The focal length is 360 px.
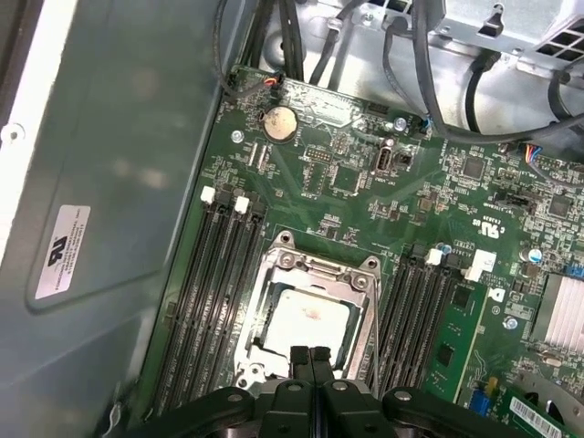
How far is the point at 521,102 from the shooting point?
0.236m

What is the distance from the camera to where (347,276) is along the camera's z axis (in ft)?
0.721

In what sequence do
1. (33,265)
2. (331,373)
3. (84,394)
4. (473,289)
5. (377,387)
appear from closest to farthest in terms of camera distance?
(33,265) < (331,373) < (84,394) < (473,289) < (377,387)

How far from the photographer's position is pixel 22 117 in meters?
0.076

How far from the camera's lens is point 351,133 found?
8.81 inches

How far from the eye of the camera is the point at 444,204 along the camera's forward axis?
223 mm

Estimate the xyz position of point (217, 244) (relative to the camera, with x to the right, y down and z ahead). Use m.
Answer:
(-0.044, 0.013, 0.220)

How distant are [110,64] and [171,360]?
0.574 ft

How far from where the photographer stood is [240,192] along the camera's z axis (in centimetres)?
22.2

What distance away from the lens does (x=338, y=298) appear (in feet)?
0.711

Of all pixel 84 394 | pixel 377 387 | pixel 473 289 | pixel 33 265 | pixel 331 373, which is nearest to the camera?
pixel 33 265

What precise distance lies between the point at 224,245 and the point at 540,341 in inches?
7.91

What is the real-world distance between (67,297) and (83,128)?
60 mm

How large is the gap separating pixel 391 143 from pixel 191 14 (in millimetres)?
125

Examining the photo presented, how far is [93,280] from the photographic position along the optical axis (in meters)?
0.140

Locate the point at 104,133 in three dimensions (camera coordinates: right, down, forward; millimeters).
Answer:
(-62, -30, 119)

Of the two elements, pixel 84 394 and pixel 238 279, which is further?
pixel 238 279

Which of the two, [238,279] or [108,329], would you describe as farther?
[238,279]

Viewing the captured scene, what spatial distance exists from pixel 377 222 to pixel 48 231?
0.563ft

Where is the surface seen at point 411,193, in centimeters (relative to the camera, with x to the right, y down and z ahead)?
(7.5, -1.8, 22.3)

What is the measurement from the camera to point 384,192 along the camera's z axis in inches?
8.79

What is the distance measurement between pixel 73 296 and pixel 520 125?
0.269 meters

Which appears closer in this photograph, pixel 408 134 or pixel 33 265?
pixel 33 265
